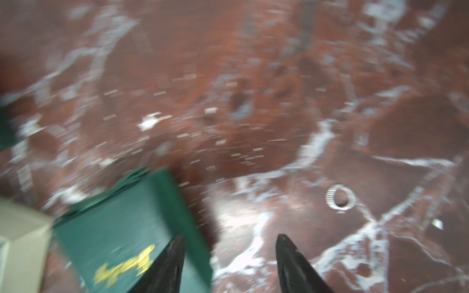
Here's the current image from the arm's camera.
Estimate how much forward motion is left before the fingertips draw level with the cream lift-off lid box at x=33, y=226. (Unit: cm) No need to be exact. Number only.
4

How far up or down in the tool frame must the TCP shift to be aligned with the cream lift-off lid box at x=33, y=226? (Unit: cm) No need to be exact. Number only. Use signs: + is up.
-4

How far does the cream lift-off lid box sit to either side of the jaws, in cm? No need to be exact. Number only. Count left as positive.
+18

